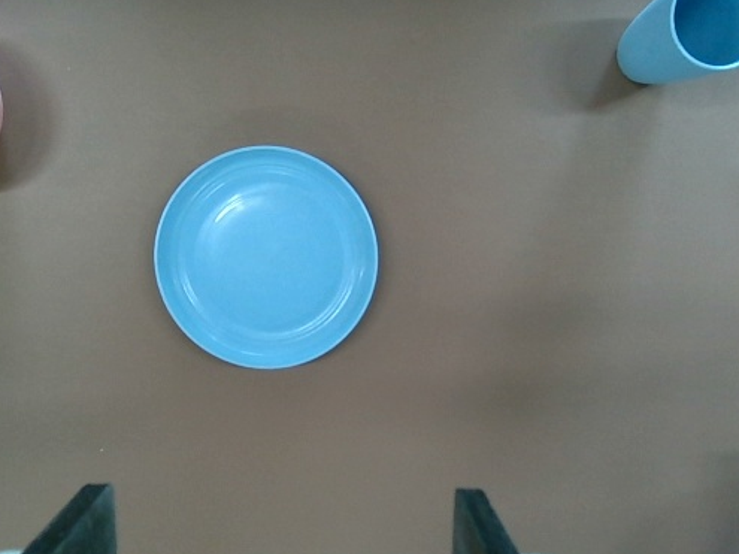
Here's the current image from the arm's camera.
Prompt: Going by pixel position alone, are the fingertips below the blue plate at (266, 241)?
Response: yes

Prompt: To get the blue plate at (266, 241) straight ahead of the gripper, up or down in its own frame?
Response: up

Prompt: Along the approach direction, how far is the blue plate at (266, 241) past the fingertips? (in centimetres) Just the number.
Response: 38

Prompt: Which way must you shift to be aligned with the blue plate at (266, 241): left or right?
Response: left

